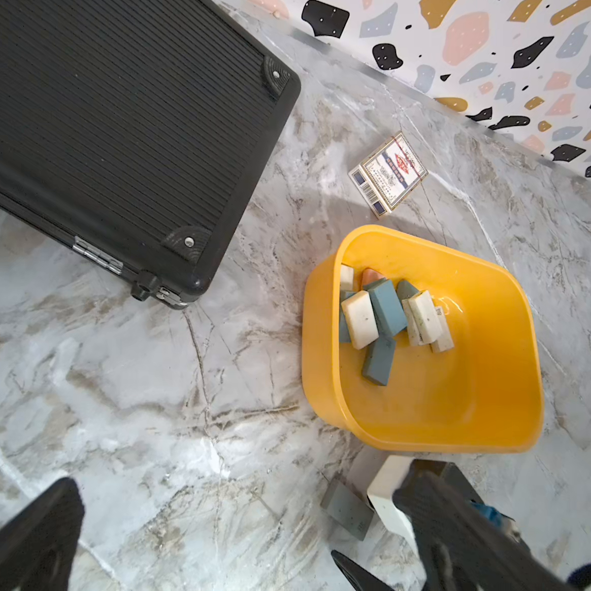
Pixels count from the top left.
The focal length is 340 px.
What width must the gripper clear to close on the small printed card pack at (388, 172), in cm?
about 5.7 centimetres
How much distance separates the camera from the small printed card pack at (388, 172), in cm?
about 36.7 centimetres
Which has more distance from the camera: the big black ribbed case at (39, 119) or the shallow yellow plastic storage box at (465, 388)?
the shallow yellow plastic storage box
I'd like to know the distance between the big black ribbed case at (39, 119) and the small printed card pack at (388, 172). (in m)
about 0.321 metres
